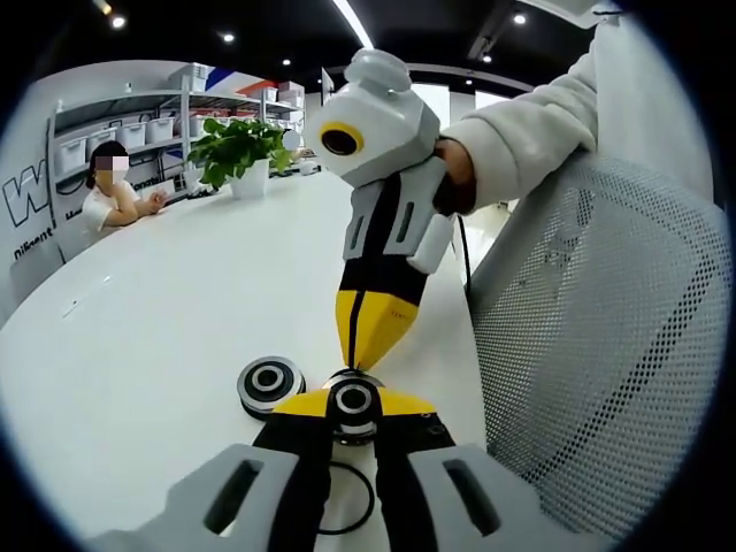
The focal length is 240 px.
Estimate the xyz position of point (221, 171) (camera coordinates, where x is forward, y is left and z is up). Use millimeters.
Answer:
(625, 452, 348)

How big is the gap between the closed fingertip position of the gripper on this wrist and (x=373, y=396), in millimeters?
11

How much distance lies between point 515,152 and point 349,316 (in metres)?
0.196

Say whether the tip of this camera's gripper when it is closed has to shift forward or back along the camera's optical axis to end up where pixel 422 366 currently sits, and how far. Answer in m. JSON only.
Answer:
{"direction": "forward", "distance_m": 0.049}

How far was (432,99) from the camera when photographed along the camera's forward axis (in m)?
4.186

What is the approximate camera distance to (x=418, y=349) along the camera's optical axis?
180 mm

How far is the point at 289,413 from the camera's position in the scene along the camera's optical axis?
8.3cm

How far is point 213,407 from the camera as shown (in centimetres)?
12.5

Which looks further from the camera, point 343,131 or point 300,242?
point 300,242

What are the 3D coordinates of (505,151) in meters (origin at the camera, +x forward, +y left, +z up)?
(0.161, -0.123, 0.112)

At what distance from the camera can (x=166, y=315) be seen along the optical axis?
0.202m

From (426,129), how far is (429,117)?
14 mm

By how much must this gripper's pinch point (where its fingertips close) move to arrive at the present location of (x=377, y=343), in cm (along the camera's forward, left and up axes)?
(2.1, -0.5, 2.3)

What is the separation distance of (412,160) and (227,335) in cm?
20.0

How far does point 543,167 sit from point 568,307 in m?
0.132

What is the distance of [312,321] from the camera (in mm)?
207

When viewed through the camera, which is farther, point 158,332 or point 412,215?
point 158,332

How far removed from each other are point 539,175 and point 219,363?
1.068ft

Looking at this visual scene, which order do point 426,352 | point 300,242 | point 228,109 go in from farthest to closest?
point 228,109 > point 300,242 > point 426,352

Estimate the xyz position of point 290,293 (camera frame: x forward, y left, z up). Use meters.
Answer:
(0.245, 0.075, -0.014)

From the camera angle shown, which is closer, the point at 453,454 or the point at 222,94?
the point at 453,454

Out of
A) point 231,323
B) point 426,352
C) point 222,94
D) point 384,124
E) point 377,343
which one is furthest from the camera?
point 222,94

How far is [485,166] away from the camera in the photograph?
16.6cm

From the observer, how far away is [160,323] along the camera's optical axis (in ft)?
0.623

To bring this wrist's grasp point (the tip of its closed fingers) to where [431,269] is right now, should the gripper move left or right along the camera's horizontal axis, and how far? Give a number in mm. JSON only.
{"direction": "right", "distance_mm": 34}

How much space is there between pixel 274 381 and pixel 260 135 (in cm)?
77.8

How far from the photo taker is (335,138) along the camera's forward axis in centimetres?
12.4
